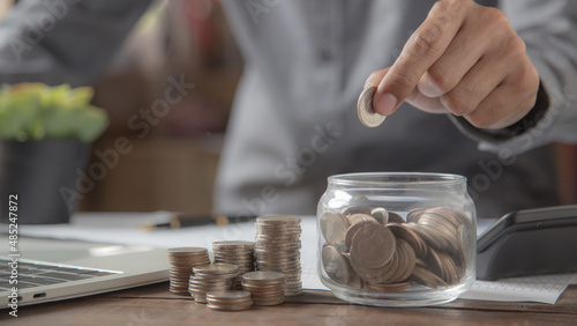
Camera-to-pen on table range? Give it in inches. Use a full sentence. The camera's distance to the pen on table comes out to 33.2 inches.
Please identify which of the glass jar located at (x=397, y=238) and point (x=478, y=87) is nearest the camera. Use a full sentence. Comparing the glass jar located at (x=397, y=238) with point (x=478, y=87), the nearer to the camera is the glass jar located at (x=397, y=238).
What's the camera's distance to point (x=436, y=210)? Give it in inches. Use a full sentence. From where the picture was taken, point (x=436, y=210) is about 21.1 inches away.
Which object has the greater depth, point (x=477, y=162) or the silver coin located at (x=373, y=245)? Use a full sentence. In terms of distance to the camera, between point (x=477, y=162) and the silver coin located at (x=373, y=245) the larger belongs to point (x=477, y=162).
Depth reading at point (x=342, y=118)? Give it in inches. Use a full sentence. The z-distance from the camera to point (x=342, y=118) is 38.0 inches.
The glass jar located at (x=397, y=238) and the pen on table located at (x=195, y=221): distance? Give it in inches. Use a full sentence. The real-world distance between the glass jar located at (x=397, y=238) and the pen on table located at (x=195, y=221) is approximately 13.8 inches.
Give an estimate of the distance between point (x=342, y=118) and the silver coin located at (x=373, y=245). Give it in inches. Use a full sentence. The actual distance between point (x=342, y=118) and the silver coin located at (x=373, y=245) is close to 17.9 inches.
